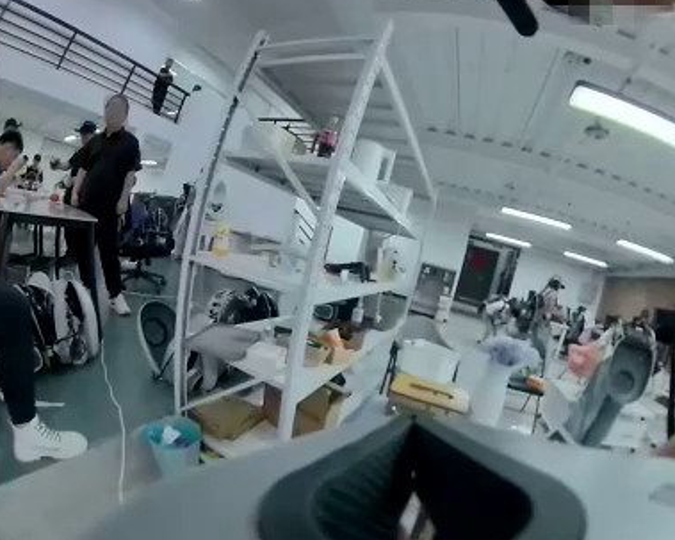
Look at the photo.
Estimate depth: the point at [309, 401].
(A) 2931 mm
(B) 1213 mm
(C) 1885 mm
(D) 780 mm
B

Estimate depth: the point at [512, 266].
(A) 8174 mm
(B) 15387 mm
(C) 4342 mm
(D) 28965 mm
C

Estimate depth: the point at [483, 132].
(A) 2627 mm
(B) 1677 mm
A

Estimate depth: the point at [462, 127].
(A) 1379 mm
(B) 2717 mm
B

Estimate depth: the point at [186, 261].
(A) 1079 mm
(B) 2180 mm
A

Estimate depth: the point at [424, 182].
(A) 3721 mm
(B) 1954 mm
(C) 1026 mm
B

